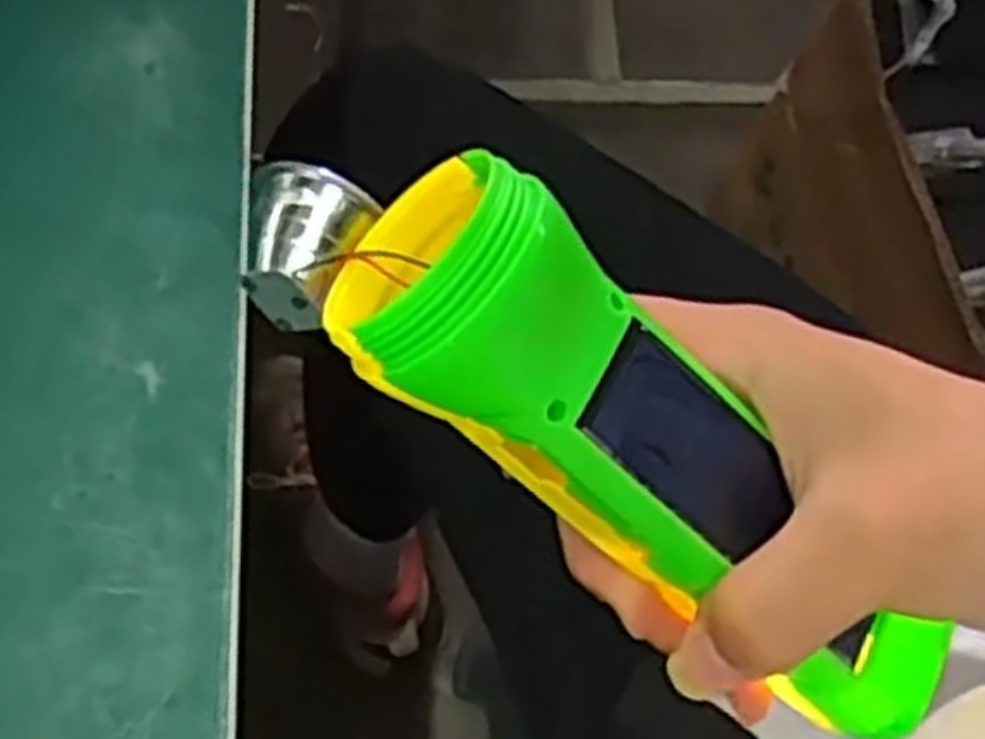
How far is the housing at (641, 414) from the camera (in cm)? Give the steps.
Edge pixels: (382, 211), (908, 736)
Real size: about 16.2 cm
Size in the image = sqrt((908 - 382)^2 + (736 - 211)^2) = 743 px
Focal length: about 1230 px
Distance = focal length * real size / size in the image = 1230 * 16.2 / 743 = 26.8 cm
